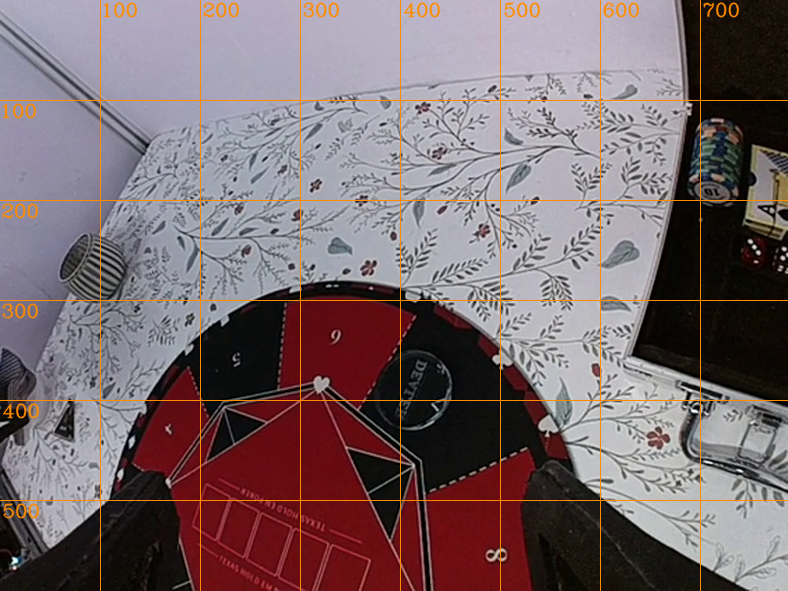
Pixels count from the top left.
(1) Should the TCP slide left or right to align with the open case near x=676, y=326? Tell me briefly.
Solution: Right, as far as I can tell.
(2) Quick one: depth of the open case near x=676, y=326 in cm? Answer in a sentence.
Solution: I'd say 24.6 cm.
